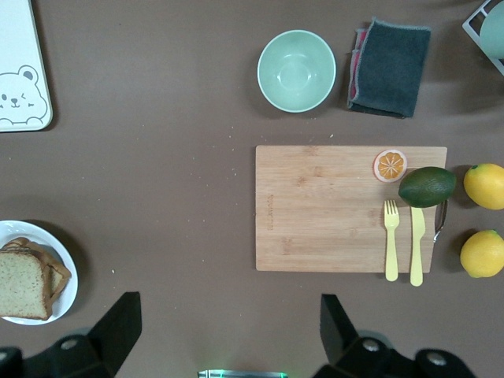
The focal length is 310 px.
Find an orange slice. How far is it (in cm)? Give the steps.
Pixel: (390, 163)
Endpoints: (373, 166), (406, 166)
Size in pixels = 406 - 373 = 33 px
True size ≈ 5.6 cm
Depth = focal length × true size / size in pixels = 310 × 5.6 / 33 = 52.6 cm
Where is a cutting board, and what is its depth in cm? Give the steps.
Pixel: (320, 196)
Endpoints: (351, 146), (351, 272)
Size in pixels = 272 - 146 = 126 px
True size ≈ 23.6 cm
Depth = focal length × true size / size in pixels = 310 × 23.6 / 126 = 58.1 cm
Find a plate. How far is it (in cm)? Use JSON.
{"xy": [11, 228], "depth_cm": 57.8}
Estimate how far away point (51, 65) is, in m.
0.535
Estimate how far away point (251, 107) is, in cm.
53.3
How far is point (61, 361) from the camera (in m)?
0.097
